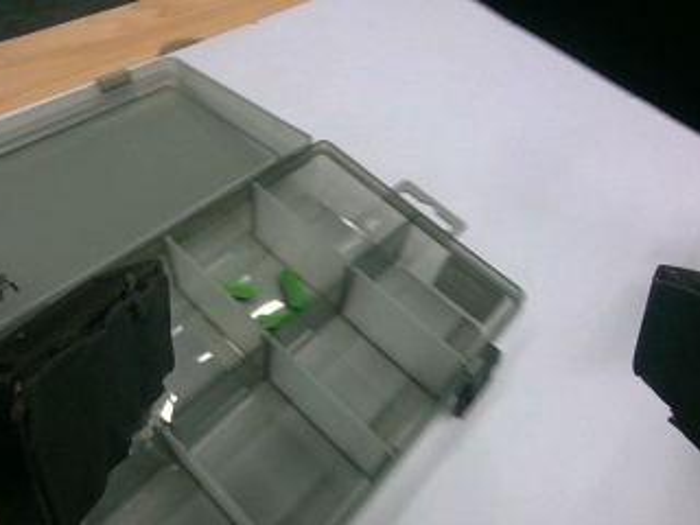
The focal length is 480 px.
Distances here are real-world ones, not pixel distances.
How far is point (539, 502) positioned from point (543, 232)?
0.516 ft

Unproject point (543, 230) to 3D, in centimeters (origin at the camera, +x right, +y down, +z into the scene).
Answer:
(12.1, -2.0, 29.5)

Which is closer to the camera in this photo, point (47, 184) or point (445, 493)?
point (445, 493)

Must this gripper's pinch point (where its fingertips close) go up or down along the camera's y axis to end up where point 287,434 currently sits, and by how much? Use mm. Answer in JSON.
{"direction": "down", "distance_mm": 66}

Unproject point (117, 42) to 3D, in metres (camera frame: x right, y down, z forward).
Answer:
(-0.177, -0.167, 0.362)

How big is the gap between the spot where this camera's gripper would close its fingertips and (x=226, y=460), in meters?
0.124

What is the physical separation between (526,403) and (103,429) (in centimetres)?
20.5

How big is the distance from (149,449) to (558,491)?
0.174m

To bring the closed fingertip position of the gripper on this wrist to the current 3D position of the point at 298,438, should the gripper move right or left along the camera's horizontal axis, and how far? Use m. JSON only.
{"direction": "left", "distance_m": 0.034}

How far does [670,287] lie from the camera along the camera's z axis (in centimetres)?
7.8

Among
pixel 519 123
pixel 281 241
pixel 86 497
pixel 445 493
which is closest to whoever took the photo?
pixel 86 497

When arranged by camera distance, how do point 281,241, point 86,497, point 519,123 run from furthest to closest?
point 519,123 > point 281,241 > point 86,497

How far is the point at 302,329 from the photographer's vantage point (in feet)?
0.755

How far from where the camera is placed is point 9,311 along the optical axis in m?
0.196

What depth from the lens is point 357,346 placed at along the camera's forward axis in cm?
23.0

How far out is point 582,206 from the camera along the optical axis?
31.3cm

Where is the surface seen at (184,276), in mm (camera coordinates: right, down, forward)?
(-73, 6, 212)

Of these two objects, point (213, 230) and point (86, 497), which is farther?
point (213, 230)

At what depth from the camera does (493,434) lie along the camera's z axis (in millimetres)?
217

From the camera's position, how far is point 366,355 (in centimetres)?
22.8

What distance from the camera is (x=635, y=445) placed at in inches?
8.84

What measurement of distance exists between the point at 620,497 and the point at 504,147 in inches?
8.86

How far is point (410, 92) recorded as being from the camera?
0.352 meters

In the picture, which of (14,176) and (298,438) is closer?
(298,438)

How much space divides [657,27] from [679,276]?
483mm

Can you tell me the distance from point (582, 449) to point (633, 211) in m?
0.178

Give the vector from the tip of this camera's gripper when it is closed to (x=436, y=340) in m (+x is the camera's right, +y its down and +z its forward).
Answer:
(0.024, 0.024, 0.080)
